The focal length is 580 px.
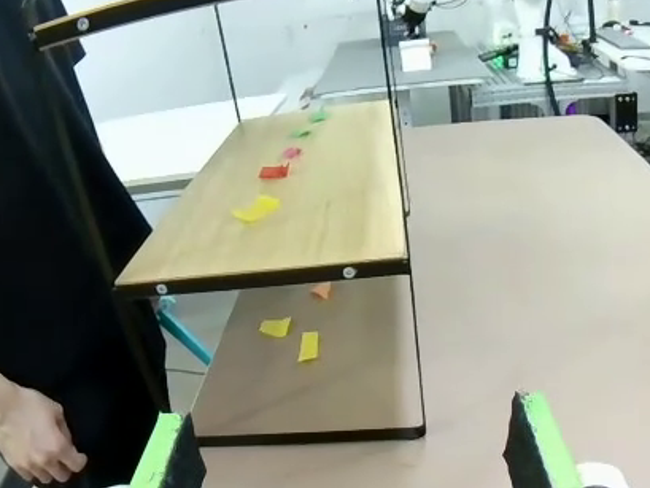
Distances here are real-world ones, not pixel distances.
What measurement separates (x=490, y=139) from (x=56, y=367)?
0.80 meters

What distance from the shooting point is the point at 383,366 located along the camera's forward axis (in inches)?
19.96

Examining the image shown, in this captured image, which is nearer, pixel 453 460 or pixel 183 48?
pixel 453 460

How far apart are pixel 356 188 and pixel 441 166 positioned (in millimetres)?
491

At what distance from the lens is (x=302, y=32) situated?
342.8 cm

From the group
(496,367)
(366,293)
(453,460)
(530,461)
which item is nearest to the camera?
(530,461)

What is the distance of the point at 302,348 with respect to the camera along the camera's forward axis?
54.6 centimetres

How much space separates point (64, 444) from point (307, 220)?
403mm

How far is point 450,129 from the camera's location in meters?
1.08

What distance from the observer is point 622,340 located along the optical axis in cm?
47.8

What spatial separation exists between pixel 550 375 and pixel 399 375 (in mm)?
132

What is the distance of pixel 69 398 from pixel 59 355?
0.187ft

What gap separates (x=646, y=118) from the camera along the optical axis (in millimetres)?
3432

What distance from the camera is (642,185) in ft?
2.47

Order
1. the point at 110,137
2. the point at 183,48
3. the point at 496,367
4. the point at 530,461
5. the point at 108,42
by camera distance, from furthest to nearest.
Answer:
the point at 183,48 > the point at 108,42 > the point at 110,137 > the point at 496,367 > the point at 530,461

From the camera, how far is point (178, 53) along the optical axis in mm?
2893

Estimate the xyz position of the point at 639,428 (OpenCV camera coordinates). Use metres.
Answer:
(0.244, 0.142, 0.385)

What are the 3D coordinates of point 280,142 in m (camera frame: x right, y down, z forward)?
(-0.047, -0.108, 0.603)

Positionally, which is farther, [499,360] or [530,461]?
[499,360]

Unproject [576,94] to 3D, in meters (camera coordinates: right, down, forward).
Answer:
(0.922, -0.546, 1.931)

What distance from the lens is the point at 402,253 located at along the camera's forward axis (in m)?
0.35

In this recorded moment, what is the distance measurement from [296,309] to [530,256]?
272 millimetres

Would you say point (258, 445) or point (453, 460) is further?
point (258, 445)
